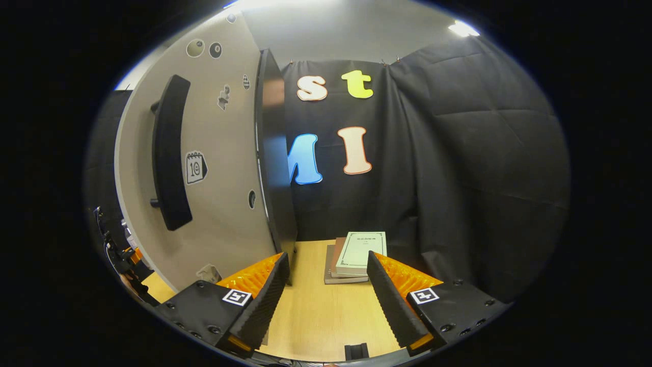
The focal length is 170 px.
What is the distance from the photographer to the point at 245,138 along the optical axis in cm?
29.3

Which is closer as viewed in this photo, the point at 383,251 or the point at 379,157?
the point at 383,251

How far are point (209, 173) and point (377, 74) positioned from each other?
1139mm

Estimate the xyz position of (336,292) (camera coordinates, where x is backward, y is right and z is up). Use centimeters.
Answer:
(-44.1, 3.3, -40.0)

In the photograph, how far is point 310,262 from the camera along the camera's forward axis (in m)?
0.63

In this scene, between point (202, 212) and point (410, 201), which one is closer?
point (202, 212)

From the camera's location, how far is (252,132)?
332 millimetres

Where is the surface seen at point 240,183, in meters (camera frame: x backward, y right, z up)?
(-0.268, -0.158, 0.007)

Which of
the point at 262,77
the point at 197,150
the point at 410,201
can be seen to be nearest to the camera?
the point at 197,150

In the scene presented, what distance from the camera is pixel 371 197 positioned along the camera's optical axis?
858mm

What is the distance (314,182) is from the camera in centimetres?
86.7

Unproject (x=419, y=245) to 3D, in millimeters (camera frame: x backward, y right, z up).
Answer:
(-695, 481, -342)

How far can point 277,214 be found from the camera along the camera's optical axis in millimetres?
456

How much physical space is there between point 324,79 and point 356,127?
0.42 metres

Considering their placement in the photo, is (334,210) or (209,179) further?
(334,210)

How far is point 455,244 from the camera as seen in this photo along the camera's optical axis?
1.691ft

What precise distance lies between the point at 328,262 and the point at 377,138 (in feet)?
2.44

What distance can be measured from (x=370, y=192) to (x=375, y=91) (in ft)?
2.32

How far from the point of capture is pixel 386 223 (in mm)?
840

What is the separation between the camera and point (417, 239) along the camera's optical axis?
0.71 m

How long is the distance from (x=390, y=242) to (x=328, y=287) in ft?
1.68

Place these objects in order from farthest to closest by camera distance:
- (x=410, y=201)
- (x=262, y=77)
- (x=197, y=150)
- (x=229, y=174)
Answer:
1. (x=410, y=201)
2. (x=262, y=77)
3. (x=229, y=174)
4. (x=197, y=150)

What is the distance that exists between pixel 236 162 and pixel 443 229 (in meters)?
0.82
